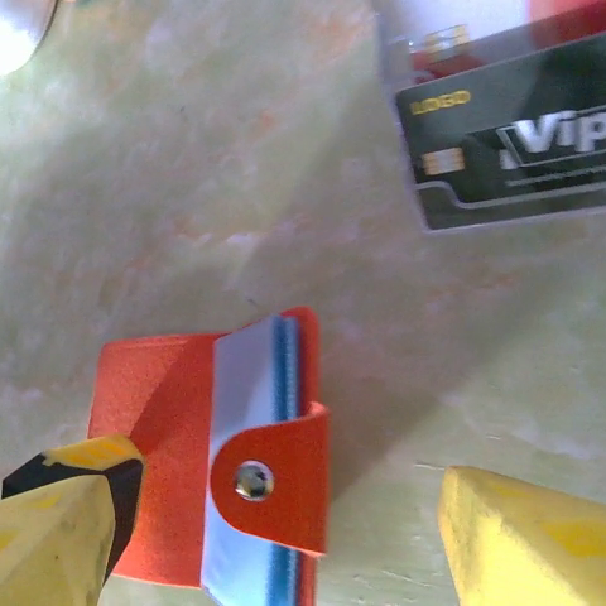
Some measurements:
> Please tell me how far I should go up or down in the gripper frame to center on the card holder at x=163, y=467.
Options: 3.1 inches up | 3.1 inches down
3.1 inches down
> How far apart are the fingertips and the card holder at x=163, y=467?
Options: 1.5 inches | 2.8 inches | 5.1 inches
5.1 inches
